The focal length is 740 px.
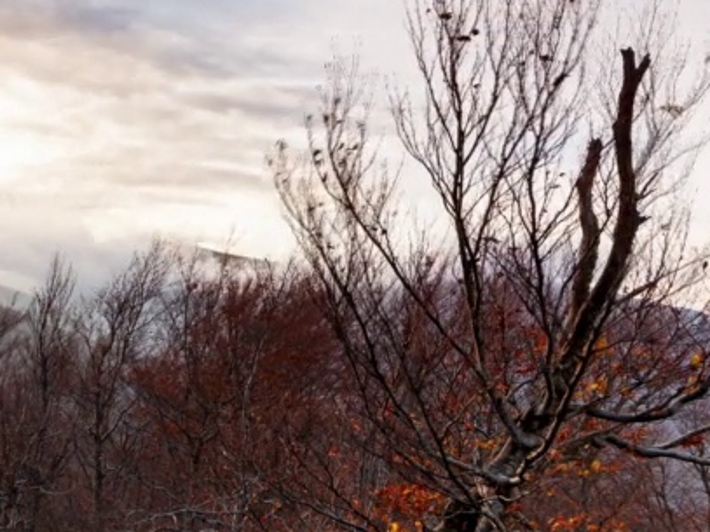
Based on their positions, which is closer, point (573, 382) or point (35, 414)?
point (573, 382)

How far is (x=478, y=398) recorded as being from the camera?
12.2 meters

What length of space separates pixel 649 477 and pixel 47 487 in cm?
2240

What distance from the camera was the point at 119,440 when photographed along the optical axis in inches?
1331

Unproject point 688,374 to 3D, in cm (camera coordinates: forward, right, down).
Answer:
(1001, 327, 133)

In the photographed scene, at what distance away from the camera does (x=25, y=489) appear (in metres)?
32.0

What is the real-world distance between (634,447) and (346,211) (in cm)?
459

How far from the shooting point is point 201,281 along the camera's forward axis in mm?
31304

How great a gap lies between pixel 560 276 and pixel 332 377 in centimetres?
1598

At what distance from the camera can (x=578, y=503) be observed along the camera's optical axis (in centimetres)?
2384

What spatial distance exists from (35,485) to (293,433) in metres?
15.7

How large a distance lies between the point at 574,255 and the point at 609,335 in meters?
3.54

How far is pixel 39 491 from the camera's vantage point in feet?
102

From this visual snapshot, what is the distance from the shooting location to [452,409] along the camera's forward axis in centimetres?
1152

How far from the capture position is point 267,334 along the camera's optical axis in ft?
88.7

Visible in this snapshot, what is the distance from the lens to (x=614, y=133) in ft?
28.5

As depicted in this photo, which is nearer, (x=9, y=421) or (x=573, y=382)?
(x=573, y=382)

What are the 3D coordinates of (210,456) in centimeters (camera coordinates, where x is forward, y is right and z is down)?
(2558, -502, 671)

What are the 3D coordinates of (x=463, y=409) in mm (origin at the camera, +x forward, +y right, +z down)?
(11730, 1288, 2132)

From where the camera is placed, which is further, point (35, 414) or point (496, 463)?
point (35, 414)

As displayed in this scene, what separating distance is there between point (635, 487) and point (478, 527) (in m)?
18.7
